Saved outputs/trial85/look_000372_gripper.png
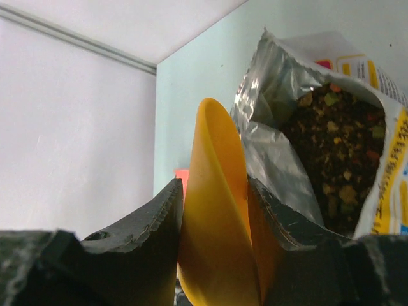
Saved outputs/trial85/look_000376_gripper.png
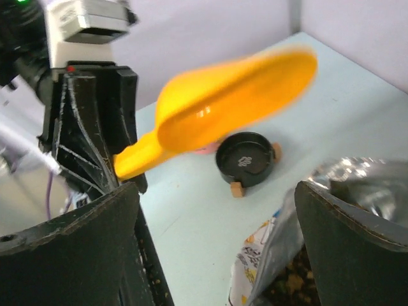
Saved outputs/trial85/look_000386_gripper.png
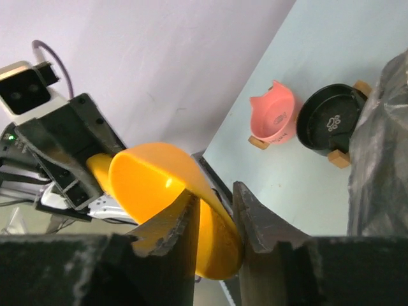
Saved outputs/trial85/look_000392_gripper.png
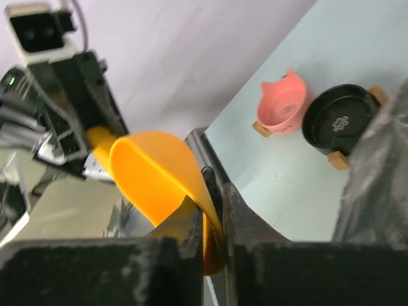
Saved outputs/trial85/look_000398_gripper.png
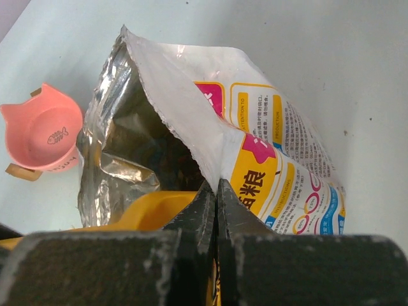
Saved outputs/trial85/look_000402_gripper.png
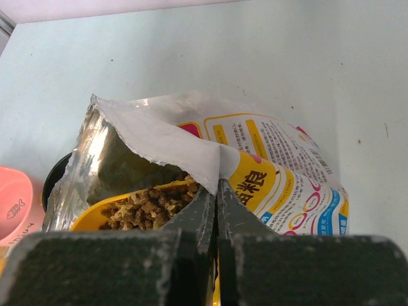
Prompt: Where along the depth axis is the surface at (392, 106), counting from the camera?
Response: about 42.1 centimetres

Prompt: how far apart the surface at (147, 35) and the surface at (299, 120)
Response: about 39.1 centimetres

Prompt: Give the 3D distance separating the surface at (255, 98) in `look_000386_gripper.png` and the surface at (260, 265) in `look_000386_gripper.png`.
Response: about 60.6 centimetres

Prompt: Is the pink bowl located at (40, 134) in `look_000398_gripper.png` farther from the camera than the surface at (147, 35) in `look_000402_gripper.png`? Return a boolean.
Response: false

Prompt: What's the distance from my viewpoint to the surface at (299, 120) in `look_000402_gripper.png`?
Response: about 45.0 centimetres

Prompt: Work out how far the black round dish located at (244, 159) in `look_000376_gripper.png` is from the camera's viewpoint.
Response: about 62.6 centimetres

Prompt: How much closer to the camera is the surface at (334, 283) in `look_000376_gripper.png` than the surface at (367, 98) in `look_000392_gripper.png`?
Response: 34.0 centimetres

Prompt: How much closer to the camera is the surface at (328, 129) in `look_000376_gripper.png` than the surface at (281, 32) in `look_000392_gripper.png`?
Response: 16.0 centimetres

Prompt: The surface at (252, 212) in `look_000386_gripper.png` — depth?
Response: about 9.7 centimetres

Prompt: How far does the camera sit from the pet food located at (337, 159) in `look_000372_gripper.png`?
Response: about 31.9 centimetres

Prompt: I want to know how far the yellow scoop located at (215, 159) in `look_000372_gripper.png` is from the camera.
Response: about 11.7 centimetres

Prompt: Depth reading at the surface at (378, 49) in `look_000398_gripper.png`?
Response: about 46.1 centimetres

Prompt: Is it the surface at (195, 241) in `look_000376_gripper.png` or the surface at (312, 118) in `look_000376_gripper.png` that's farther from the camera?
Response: the surface at (312, 118) in `look_000376_gripper.png`

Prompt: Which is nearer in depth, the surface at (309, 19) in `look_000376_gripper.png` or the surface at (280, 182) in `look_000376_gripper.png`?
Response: the surface at (280, 182) in `look_000376_gripper.png`

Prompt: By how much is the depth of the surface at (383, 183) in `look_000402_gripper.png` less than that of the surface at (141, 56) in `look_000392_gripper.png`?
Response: 37.2 centimetres

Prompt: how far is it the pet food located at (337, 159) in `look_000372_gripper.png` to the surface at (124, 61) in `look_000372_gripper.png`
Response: about 83.1 centimetres

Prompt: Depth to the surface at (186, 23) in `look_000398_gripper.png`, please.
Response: about 53.1 centimetres

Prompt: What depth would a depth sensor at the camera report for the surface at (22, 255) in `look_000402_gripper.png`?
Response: about 3.6 centimetres

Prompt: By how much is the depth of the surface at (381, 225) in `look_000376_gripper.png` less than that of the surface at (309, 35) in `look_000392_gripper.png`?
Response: 60.9 centimetres

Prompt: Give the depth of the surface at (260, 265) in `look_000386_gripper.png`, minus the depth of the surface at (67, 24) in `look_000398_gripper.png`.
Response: -50.3 centimetres

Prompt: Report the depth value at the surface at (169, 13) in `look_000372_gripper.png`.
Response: about 75.4 centimetres

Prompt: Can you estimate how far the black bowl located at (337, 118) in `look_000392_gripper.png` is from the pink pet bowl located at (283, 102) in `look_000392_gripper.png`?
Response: about 15.3 centimetres

